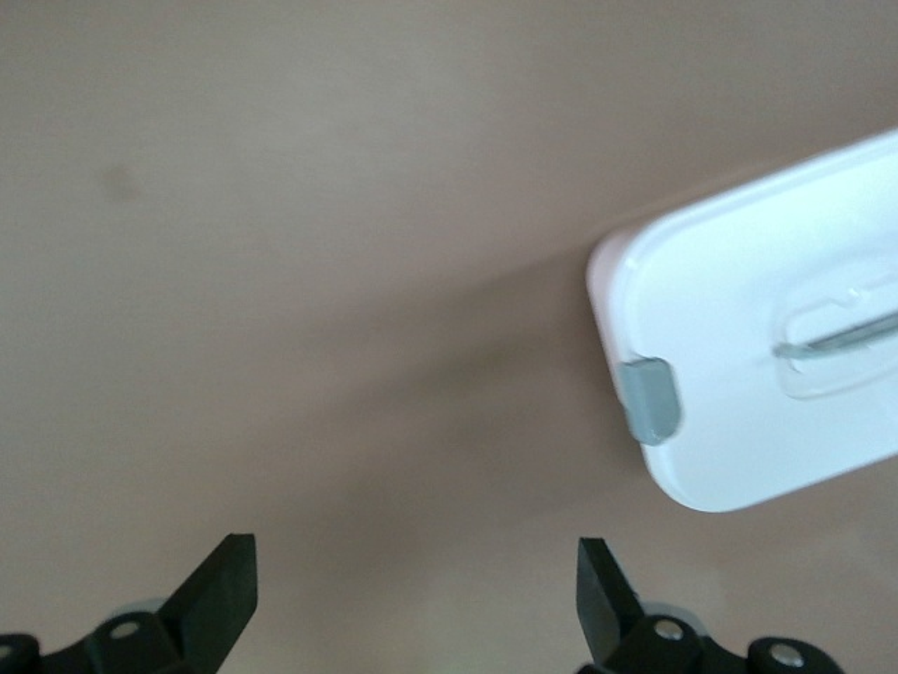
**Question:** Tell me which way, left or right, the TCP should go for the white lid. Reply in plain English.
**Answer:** With the gripper as reference, the white lid sits to the right.

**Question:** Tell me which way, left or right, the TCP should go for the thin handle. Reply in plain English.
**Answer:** With the gripper as reference, the thin handle sits to the right.

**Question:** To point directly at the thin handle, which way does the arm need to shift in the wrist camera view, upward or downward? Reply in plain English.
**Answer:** To line up on the thin handle, the camera view shows the gripper should go up.

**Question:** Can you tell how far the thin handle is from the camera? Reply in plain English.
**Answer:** The depth of the thin handle is 15.4 inches.

